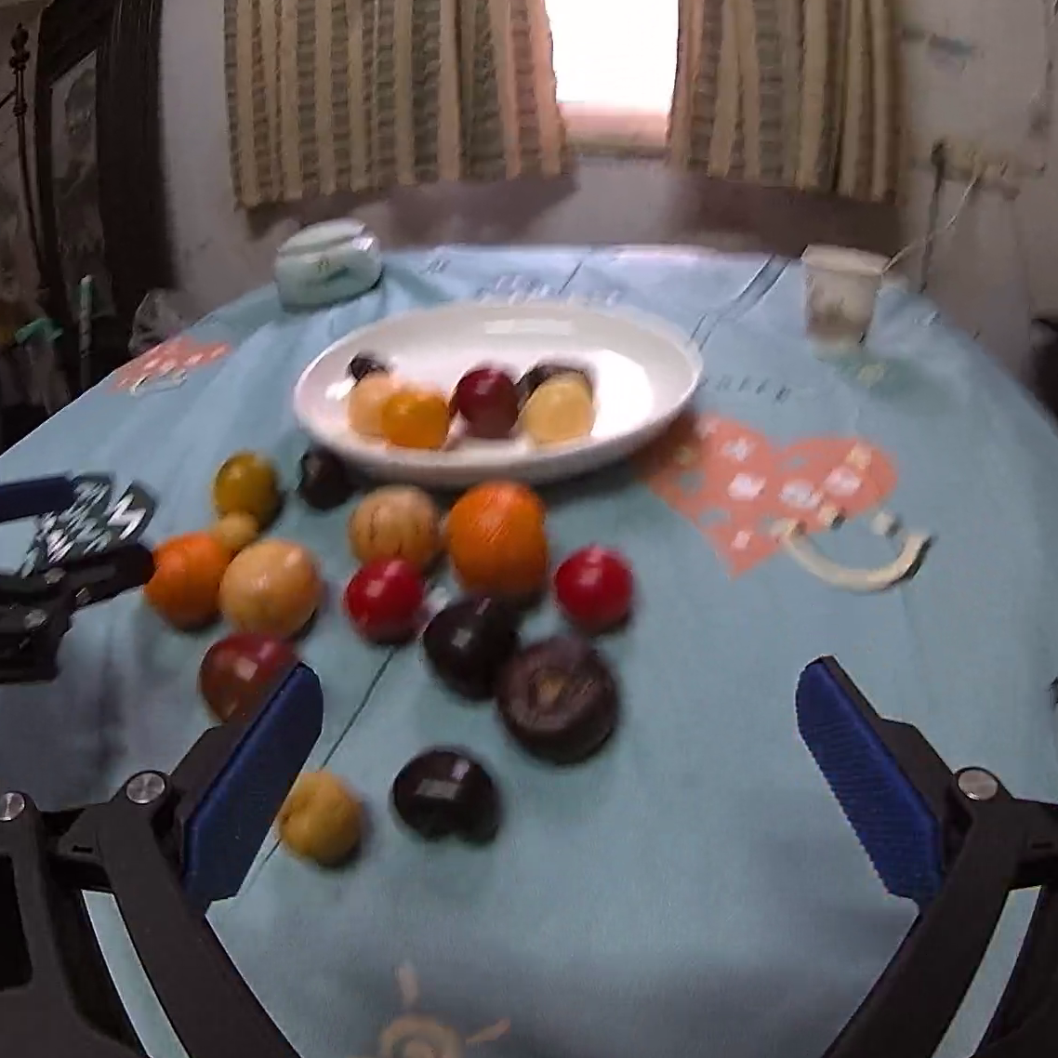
The red fruit at (593, 581) measures 29 millimetres across.
When the red fruit at (593, 581) and the paper cup at (840, 279) are compared by camera distance, the farther is the paper cup.
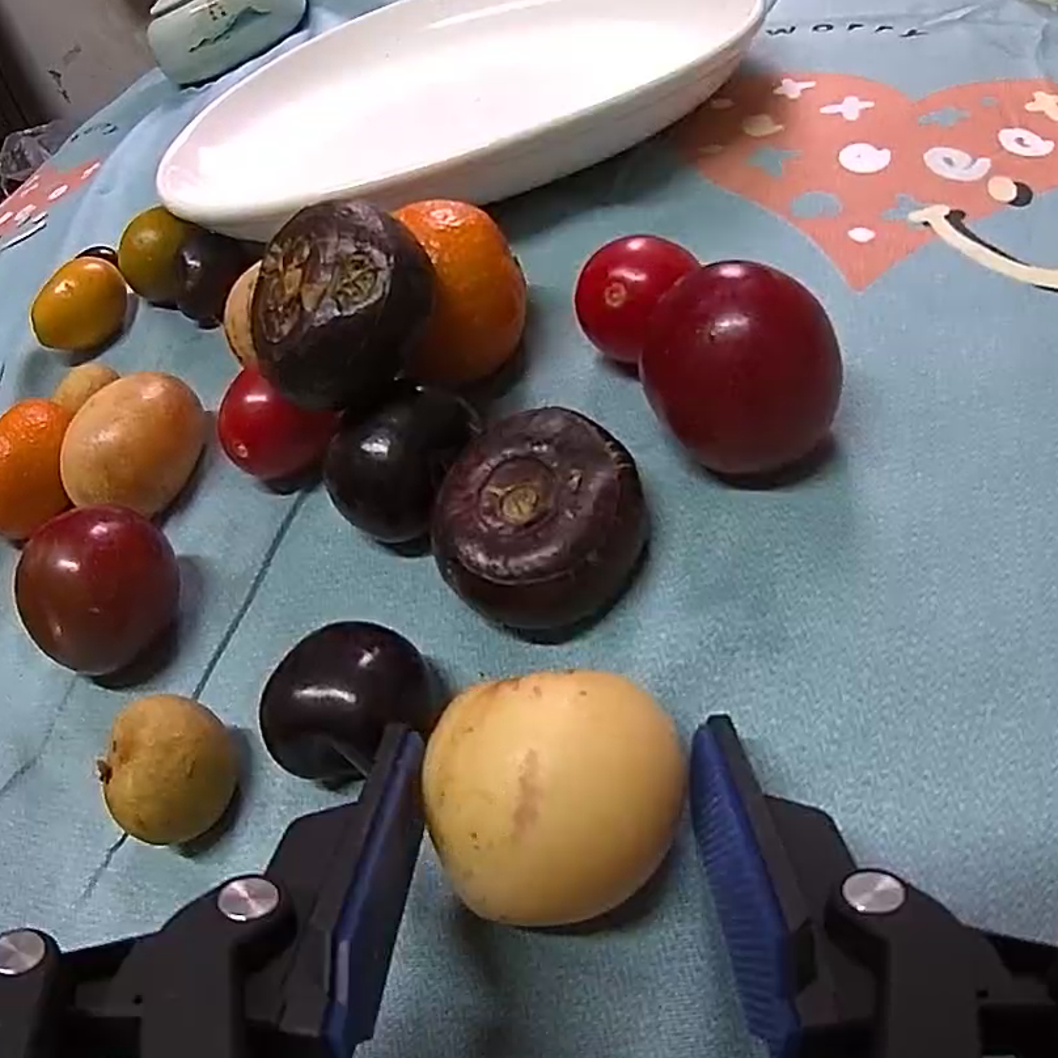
The pale yellow fruit at (554, 782) measures 35 millimetres across.
When the white plate at (481, 91) and the pale yellow fruit at (554, 782) are compared by camera distance, the farther is the white plate.
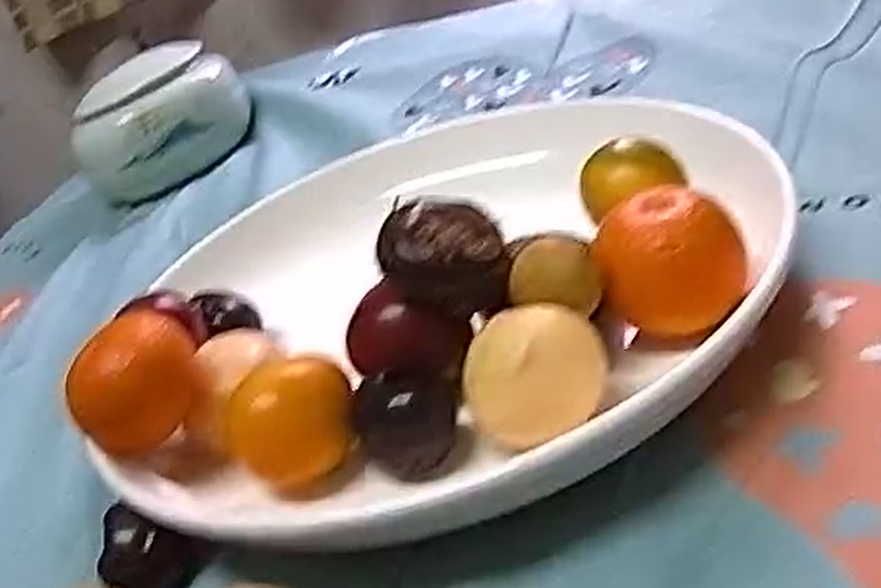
The wrinkled dark brown fruit at (439, 251) measures 37 millimetres across.
